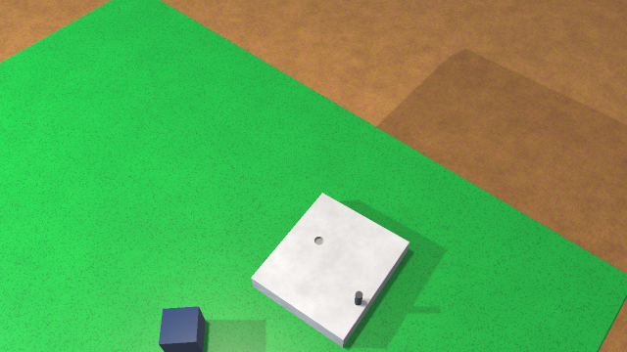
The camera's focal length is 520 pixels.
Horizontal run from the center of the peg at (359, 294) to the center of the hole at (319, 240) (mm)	89
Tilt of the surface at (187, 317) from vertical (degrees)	90
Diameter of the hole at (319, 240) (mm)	12
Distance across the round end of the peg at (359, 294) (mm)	8
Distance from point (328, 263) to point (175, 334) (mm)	184
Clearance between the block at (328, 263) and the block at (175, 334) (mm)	65
